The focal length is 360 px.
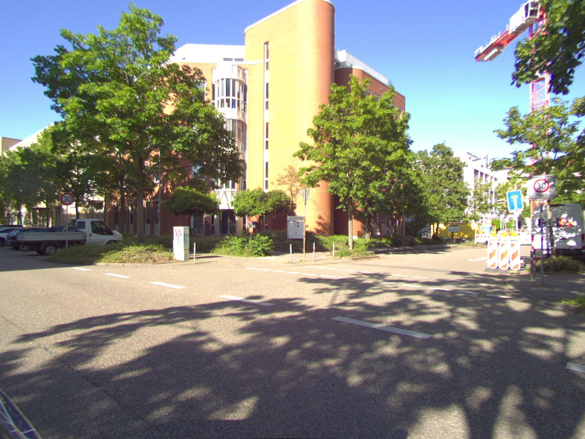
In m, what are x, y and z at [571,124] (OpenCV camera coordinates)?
(10.93, -3.64, 14.46)

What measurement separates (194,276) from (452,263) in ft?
39.7

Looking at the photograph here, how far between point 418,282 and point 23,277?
442 inches

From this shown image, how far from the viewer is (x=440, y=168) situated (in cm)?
3917

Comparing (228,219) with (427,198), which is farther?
(228,219)

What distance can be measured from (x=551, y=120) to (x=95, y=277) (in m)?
16.9

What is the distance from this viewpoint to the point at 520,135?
1445 centimetres

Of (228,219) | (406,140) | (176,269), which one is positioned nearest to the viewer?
(176,269)

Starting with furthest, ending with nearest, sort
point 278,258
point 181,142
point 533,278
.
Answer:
point 278,258, point 181,142, point 533,278

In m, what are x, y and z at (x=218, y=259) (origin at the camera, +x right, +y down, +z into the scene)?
(-3.36, 1.74, 16.40)

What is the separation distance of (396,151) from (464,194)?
22.4 meters

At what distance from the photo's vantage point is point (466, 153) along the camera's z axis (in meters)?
74.2

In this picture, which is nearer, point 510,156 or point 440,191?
point 510,156

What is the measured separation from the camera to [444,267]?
14.8 metres

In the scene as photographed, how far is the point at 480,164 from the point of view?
73299 mm

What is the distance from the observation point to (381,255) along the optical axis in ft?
70.8

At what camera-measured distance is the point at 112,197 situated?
35.5 meters

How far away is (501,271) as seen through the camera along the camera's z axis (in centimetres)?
1407

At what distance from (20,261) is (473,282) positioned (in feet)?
59.2

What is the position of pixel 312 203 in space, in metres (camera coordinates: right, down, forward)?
(1.58, -1.25, 29.54)

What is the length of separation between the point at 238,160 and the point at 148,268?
695 cm

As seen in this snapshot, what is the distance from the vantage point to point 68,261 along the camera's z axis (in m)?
15.3

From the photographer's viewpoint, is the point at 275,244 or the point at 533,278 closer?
the point at 533,278
